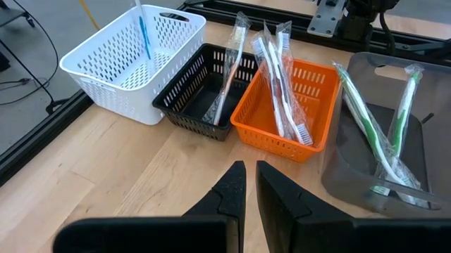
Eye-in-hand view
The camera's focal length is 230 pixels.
Is the orange basket at (315, 80) more or less of a hazard to an arm working on the left side of the view than to one on the right? -> less
If the photo were mistakenly rotated 180 degrees and then flipped left-to-right, which side of centre would the orange basket at (315, 80) be on, left or right? -> right
